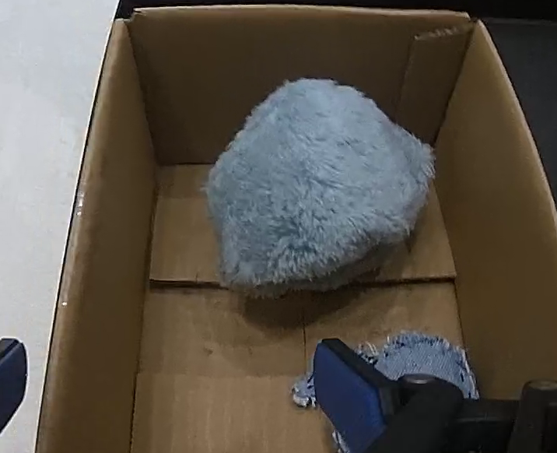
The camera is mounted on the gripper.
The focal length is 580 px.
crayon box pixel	can't see any crayon box
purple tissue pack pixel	not in the image
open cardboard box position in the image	(x=522, y=190)
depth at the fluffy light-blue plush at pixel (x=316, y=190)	19.2 cm
